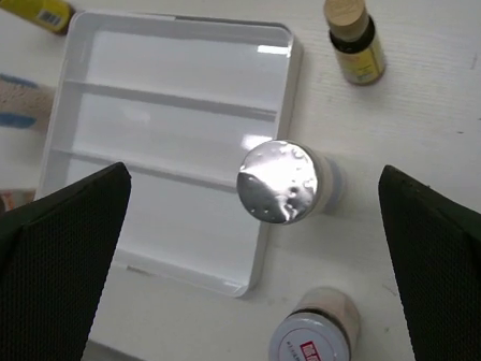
The sideways correction needed to align the end effector with the white stepped tray at (171, 98) is 10.9 cm to the left.
Along the gripper's pointing direction, the white stepped tray at (171, 98) lies ahead of the fingertips by 24.7 cm.
The distance separating the red-white label at (311, 357) from the fingertips is 23.3 cm.
